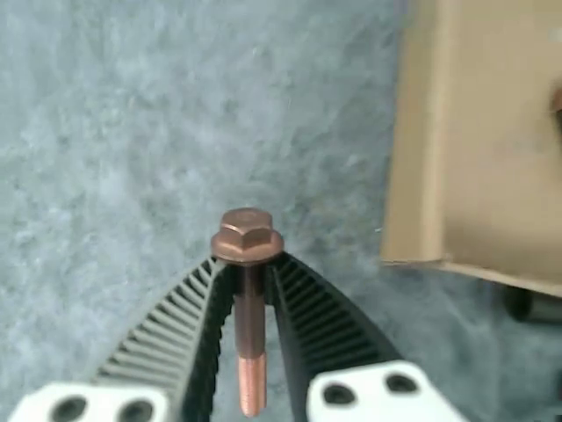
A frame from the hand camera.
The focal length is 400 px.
how far past the copper-coloured hex-headed bolt at (x=249, y=313) is the spot at pixel (x=184, y=102), depth-wise
3.5 centimeters
What is the depth value of the spot at pixel (x=96, y=43)?
15.6 centimeters
What's the z-distance of the spot at pixel (x=90, y=344) from the camera?
15.4 centimeters
Which one is more distant from the lens: the spot at pixel (x=200, y=307) or the spot at pixel (x=88, y=148)?
the spot at pixel (x=88, y=148)
distance camera the spot at pixel (x=480, y=136)
15.9 centimeters
